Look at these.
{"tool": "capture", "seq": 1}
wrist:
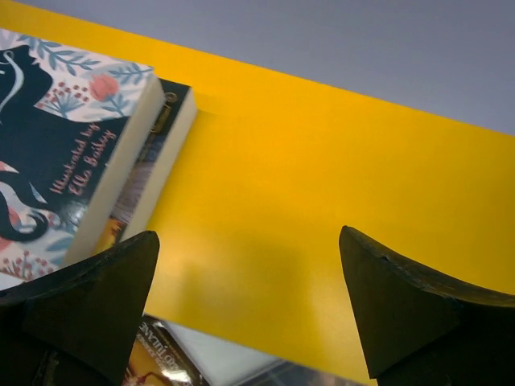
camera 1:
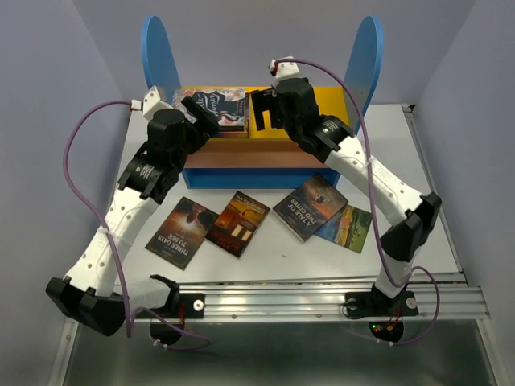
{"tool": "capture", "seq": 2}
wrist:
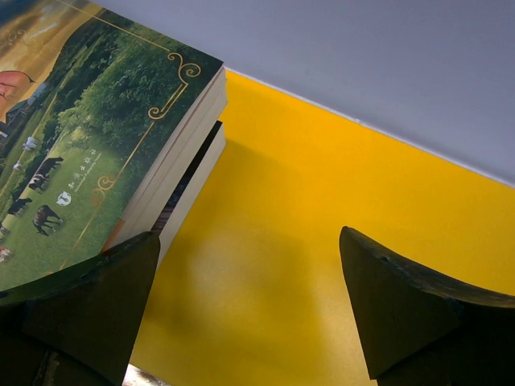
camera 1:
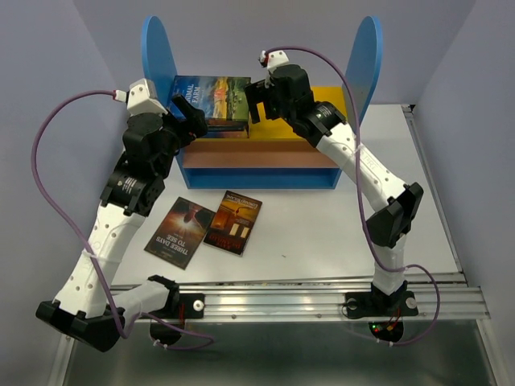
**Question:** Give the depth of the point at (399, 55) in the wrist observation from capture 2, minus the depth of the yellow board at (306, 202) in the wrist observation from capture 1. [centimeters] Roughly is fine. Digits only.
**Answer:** 8

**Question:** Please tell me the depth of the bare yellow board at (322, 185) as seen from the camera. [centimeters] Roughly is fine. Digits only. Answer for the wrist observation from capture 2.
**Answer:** 20

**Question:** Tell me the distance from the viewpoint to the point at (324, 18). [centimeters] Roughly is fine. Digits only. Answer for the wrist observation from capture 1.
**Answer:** 38

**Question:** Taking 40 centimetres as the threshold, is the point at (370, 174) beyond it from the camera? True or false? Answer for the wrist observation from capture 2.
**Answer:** false

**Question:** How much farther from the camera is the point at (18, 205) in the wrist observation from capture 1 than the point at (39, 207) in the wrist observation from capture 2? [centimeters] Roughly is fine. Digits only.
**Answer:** 5

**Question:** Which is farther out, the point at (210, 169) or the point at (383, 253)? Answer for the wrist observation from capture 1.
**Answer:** point at (210, 169)

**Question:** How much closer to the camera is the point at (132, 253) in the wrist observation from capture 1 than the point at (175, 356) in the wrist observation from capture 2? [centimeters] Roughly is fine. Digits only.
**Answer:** 5

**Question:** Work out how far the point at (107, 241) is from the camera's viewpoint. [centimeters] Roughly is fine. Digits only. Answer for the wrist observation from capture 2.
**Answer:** 11

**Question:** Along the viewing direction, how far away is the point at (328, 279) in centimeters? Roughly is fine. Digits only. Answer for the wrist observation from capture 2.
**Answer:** 19

